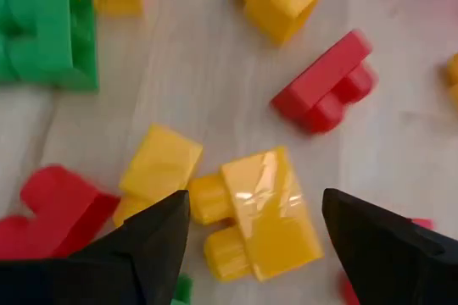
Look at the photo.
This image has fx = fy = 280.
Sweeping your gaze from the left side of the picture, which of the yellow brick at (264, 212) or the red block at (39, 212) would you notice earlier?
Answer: The red block
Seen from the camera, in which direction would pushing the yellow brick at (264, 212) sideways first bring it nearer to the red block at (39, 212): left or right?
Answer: Left
